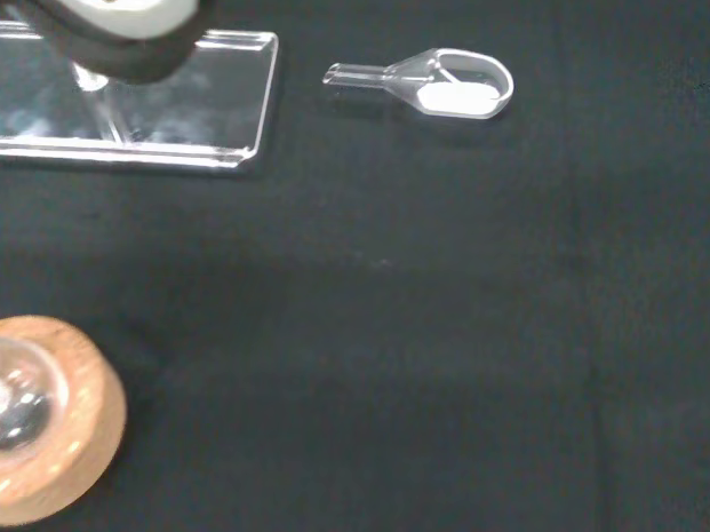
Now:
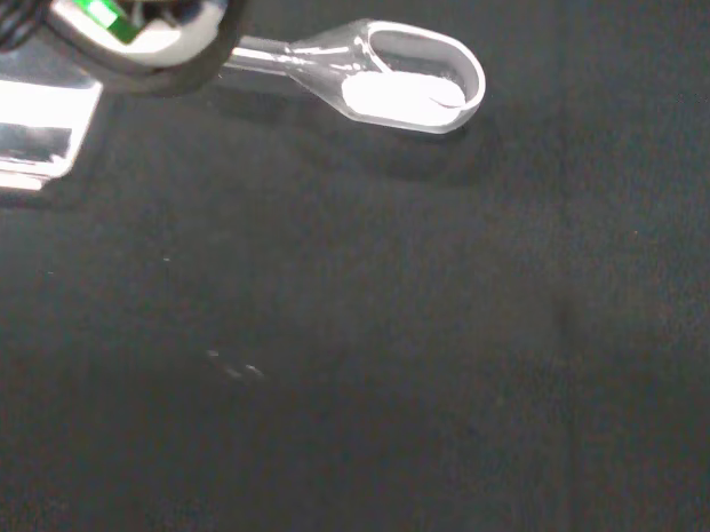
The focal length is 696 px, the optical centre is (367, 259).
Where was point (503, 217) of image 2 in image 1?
[531, 166]
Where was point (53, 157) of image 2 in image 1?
[243, 149]
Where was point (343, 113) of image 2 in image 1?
[421, 111]
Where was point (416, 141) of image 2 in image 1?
[470, 124]
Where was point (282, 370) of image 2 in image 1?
[404, 260]
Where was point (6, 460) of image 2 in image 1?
[250, 316]
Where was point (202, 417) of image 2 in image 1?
[360, 287]
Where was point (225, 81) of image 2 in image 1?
[342, 96]
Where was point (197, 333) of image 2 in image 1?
[349, 243]
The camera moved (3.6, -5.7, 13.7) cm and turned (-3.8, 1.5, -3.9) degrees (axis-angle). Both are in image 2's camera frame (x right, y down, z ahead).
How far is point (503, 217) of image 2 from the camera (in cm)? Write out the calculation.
Match in image 1: (531, 166)
Lens distortion: small
Without the rotation = (531, 166) rotated by (3.8, -1.5, 3.9) degrees = (521, 130)
Disparity in y = 130 - 217 = -87 px
Pixels from centre = 130 - 259 = -129 px
Depth = (focal length * move down - pixels from centre * move ahead) / disparity = (696 * (-5.7) - (-129) * 13.7) / (-87) = (-3967.2 - (-1767.3)) / (-87) = -2199.9 / (-87) = 25.3 cm
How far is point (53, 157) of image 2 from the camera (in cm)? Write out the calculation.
Match in image 1: (243, 149)
Lens distortion: small
Without the rotation = (243, 149) rotated by (3.8, -1.5, 3.9) degrees = (232, 91)
Disparity in x = 232 - 53 = 179 px
Pixels from centre = 232 - 367 = -135 px
Depth = (focal length * move right - pixels from centre * move ahead) / disparity = (696 * 3.6 - (-135) * 13.7) / 179 = (2505.6 - (-1849.5)) / 179 = 4355.1 / 179 = 24.3 cm
